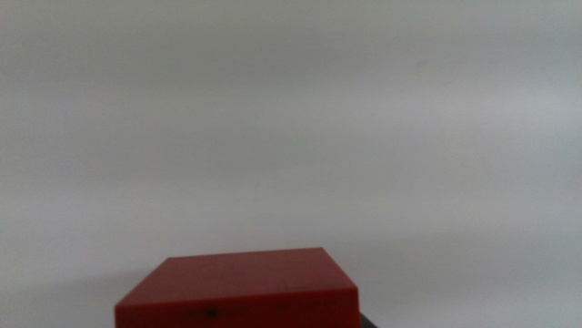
Euclidean distance the spot at pixel (481, 292) to the spot at pixel (1, 260) (mm): 221
the spot at pixel (241, 47) depth (mm): 187
the spot at pixel (1, 260) depth (from camera) (mm): 192
the spot at pixel (278, 154) → the spot at pixel (497, 141) length (mm): 97
distance camera to the spot at pixel (461, 269) (mm): 185
the spot at pixel (241, 47)–the spot at pixel (461, 269) distance (mm): 140
